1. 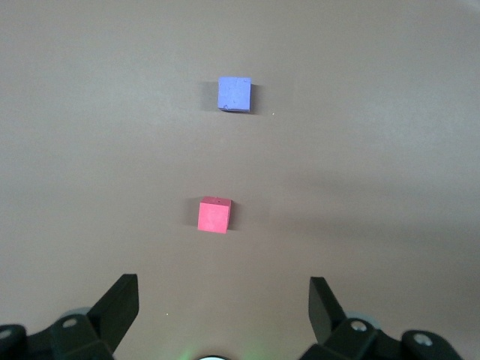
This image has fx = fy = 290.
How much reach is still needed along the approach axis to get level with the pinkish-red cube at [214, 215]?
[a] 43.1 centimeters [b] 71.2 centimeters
a
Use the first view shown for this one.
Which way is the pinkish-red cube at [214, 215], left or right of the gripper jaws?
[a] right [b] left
b
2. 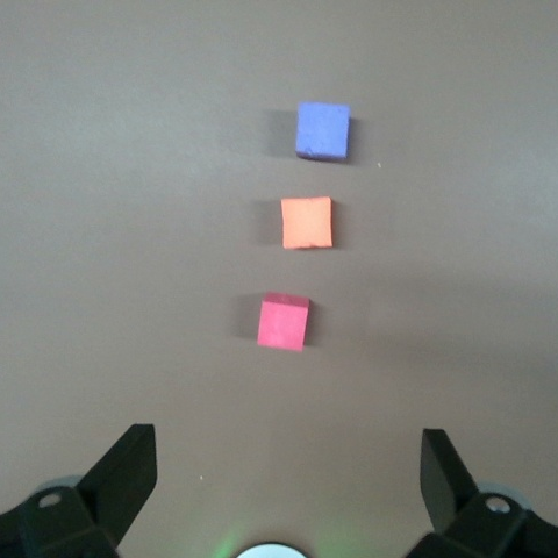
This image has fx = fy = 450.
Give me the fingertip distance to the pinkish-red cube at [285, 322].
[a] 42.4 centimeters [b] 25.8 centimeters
a
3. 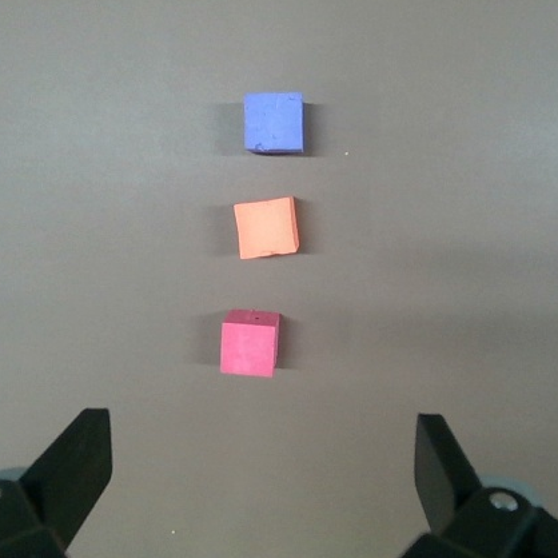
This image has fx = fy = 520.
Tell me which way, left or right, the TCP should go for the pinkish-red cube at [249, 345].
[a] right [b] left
b
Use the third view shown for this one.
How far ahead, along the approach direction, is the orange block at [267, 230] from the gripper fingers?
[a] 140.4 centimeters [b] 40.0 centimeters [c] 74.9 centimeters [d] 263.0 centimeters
b
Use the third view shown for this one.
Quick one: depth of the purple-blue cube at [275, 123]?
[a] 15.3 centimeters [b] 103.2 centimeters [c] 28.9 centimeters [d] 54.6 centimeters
d
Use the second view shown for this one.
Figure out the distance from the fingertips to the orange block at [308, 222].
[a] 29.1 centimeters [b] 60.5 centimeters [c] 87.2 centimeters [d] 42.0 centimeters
d
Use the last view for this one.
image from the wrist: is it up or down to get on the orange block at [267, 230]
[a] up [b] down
a
